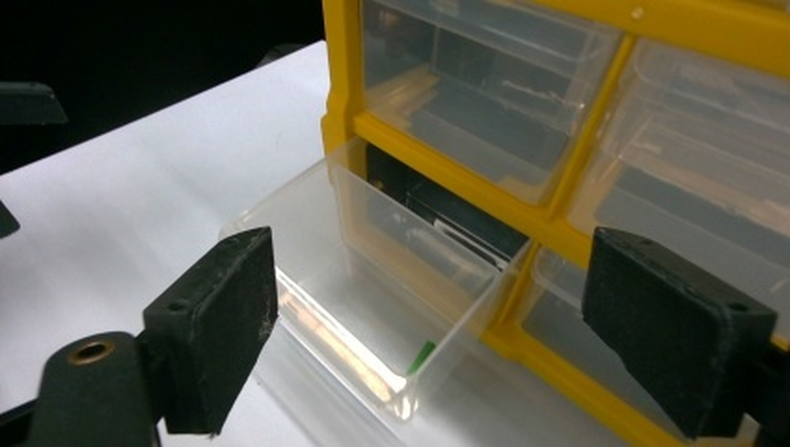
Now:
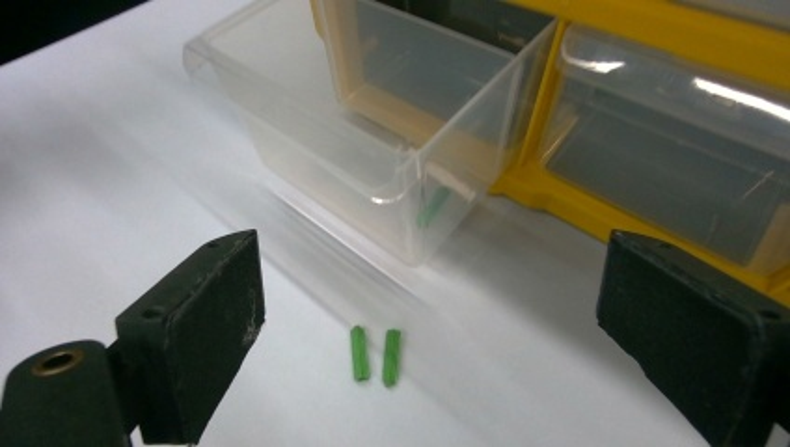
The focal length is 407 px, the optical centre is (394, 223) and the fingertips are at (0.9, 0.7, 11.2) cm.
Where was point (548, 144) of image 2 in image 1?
[523, 310]
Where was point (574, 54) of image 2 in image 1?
[544, 271]
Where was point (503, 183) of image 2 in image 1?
[486, 339]
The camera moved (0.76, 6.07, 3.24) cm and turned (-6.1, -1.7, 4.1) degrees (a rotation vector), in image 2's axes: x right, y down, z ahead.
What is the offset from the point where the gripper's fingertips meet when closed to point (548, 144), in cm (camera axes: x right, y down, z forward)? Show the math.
Match in image 1: (523, 310)
Lens distortion: small
With the camera's turn undone = (523, 310) rotated by (6.1, 1.7, -4.1) degrees = (539, 256)
Disparity in y = 256 - 144 = 112 px
Pixels from centre = 256 - 223 = 33 px
Depth = (focal length · move down - pixels from centre · move ahead) / disparity = (407 · 6.07 - 33 · 3.24) / 112 = (2470.49 - 106.92) / 112 = 2363.57 / 112 = 21.1 cm
Right of the camera = (x - centre x) · depth / focal length = (548 - 394) · 21.1 / 407 = 8.0 cm
Down from the camera = (y - centre y) · depth / focal length = (144 - 223) · 21.1 / 407 = -4.1 cm
Offset = (right, down, depth) - fingertips = (8.0, -4.1, 21.1) - (0.9, 0.7, 11.2) = (7.1, -4.8, 9.9) cm
Is that point where the fingertips would close? no
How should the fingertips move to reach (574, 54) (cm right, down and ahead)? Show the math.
Match in image 1: (544, 271)
Lens distortion: small
With the camera's turn undone = (544, 271) rotated by (6.1, 1.7, -4.1) degrees = (559, 216)
Disparity in y = 216 - 54 = 162 px
Pixels from centre = 216 - 223 = -7 px
Depth = (focal length · move down - pixels from centre · move ahead) / disparity = (407 · 6.07 - (-7) · 3.24) / 162 = (2470.49 - (-22.68)) / 162 = 2493.17 / 162 = 15.4 cm
Right of the camera = (x - centre x) · depth / focal length = (574 - 394) · 15.4 / 407 = 6.8 cm
Down from the camera = (y - centre y) · depth / focal length = (54 - 223) · 15.4 / 407 = -6.4 cm
Offset = (right, down, depth) - fingertips = (6.8, -6.4, 15.4) - (0.9, 0.7, 11.2) = (5.9, -7.1, 4.2) cm
Is that point where the fingertips would close? no
